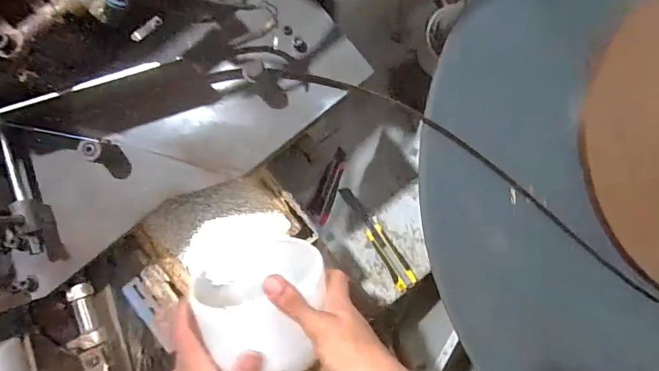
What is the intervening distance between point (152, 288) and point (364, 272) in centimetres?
38.7

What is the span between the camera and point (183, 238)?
59.7 centimetres

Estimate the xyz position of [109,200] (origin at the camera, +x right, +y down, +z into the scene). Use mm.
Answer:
(-249, 17, 505)

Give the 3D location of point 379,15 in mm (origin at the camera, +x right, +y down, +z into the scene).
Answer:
(92, -312, 819)

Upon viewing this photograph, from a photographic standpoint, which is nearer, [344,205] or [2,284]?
[2,284]

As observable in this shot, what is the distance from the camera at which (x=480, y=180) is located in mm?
511

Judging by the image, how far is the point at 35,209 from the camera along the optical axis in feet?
1.59

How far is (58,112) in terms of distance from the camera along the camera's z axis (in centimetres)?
47.8

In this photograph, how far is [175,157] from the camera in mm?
508

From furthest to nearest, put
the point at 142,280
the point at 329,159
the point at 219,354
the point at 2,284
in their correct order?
the point at 329,159 > the point at 142,280 > the point at 2,284 > the point at 219,354

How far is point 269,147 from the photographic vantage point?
0.52 metres

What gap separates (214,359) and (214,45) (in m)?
0.35

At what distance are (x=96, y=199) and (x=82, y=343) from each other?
17.2 centimetres

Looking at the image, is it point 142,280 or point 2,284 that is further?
point 142,280

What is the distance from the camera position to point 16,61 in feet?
1.42

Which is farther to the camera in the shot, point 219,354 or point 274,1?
point 274,1

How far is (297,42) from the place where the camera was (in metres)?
0.51

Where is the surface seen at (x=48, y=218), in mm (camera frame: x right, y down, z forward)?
(-313, 37, 497)

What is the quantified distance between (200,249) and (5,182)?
227 millimetres

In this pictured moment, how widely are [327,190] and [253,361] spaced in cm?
44.6

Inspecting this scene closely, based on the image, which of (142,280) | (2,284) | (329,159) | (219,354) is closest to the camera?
(219,354)

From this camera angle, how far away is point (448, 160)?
19.92 inches

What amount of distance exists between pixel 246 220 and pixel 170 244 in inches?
4.21
